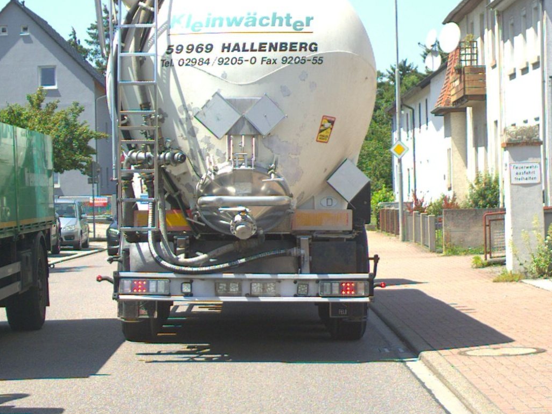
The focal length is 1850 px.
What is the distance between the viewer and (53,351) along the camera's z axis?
17807 millimetres

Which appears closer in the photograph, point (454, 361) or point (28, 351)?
point (454, 361)

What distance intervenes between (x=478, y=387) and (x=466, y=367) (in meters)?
1.44

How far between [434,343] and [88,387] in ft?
15.3

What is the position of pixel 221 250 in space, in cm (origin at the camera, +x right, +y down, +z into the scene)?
(-50, 39, 1689)

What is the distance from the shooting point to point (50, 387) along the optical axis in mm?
14334

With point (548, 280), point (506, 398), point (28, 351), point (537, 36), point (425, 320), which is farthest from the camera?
point (537, 36)

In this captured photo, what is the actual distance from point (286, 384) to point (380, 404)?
5.53 feet

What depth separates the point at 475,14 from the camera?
2508 inches

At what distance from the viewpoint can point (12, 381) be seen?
1493 cm

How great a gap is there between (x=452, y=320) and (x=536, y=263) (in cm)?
865

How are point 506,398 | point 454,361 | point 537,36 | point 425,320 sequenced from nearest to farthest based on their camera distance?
point 506,398, point 454,361, point 425,320, point 537,36

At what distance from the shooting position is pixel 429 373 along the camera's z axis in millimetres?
15532

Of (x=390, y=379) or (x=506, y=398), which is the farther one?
(x=390, y=379)

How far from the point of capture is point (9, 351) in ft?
58.9

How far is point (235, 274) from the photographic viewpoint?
635 inches

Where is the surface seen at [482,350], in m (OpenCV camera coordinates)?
(1.88, 1.30, 16.80)

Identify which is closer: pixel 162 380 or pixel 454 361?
pixel 162 380

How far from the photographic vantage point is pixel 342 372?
15685 millimetres

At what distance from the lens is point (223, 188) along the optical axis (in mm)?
16240

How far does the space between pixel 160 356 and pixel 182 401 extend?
12.4 ft

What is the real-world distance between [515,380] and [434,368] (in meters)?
1.75

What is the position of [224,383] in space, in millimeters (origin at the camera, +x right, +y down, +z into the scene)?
(-415, 1397, 14715)
